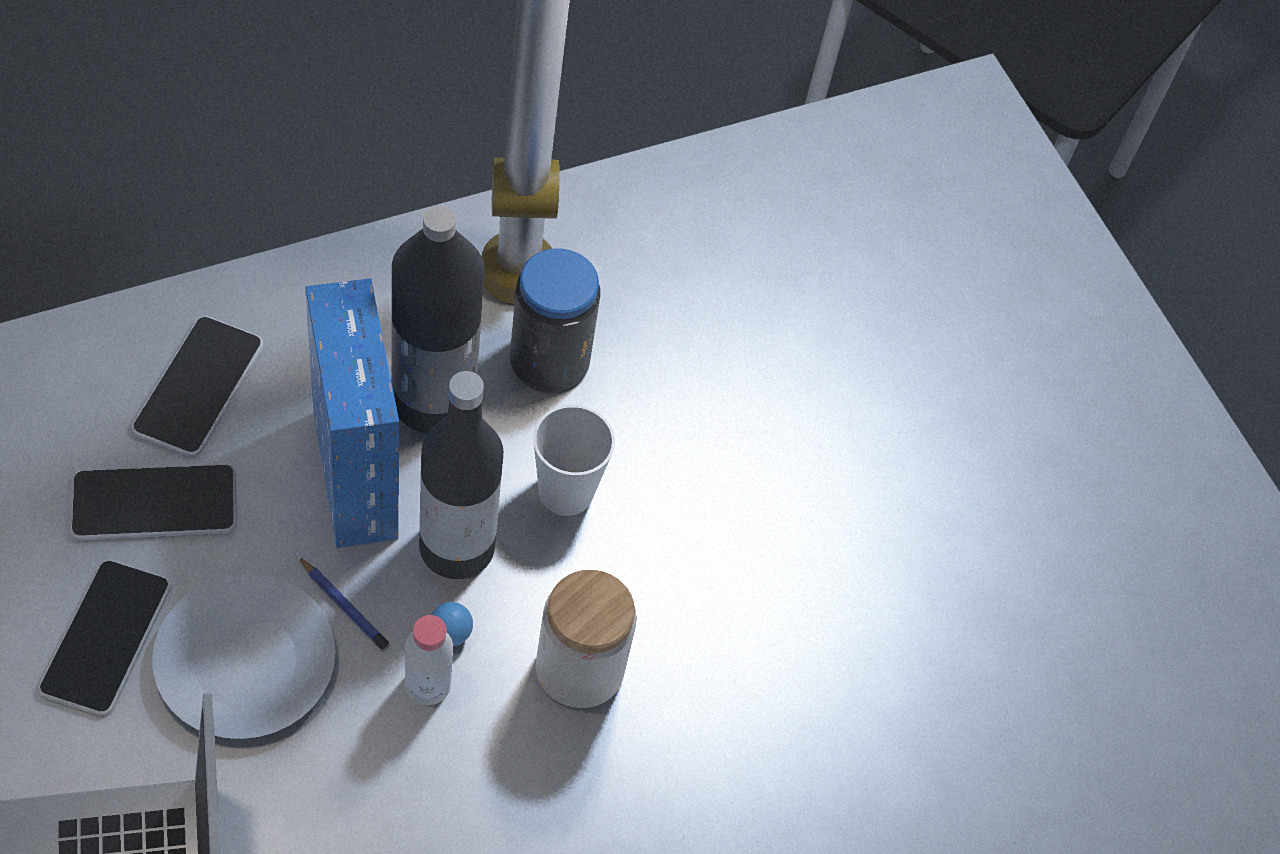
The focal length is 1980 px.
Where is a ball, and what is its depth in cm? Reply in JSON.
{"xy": [455, 621], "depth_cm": 189.5}
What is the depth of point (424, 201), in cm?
303.5
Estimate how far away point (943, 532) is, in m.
2.052
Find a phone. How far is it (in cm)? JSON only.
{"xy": [153, 502], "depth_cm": 196.4}
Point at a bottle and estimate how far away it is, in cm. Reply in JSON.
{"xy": [460, 485], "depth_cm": 180.5}
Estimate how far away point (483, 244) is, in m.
2.180
